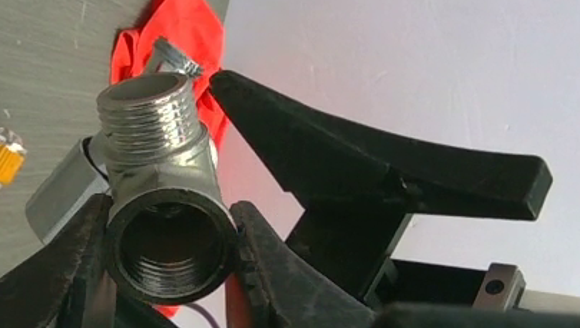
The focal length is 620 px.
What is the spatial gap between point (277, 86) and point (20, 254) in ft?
1.509

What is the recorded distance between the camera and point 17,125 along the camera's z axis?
0.422 metres

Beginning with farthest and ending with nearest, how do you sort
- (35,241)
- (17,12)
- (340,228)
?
(35,241)
(17,12)
(340,228)

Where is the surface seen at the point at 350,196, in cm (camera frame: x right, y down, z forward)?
(2.2, 1.2, 24.9)

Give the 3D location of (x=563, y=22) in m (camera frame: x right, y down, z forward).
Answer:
(0.320, -0.171, 0.801)

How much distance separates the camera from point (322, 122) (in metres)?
0.234

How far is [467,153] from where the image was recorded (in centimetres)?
23.0

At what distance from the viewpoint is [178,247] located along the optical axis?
0.125 metres

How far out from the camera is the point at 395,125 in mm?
829

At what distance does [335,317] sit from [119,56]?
1.665ft

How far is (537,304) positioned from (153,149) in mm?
146

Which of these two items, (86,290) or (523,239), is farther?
(523,239)

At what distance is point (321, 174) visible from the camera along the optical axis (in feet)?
0.813

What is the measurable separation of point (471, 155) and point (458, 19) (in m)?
0.632

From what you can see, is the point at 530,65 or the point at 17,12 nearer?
the point at 17,12

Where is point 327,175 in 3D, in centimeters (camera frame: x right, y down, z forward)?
(1.3, 0.4, 24.8)

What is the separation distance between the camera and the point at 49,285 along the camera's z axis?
86 mm

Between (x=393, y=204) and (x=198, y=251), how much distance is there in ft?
0.422

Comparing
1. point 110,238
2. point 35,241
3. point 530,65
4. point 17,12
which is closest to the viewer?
point 110,238

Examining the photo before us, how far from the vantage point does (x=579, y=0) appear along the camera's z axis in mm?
799

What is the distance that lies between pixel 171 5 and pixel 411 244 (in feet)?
1.431

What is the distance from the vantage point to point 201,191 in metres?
0.121

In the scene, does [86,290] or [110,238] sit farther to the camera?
[110,238]
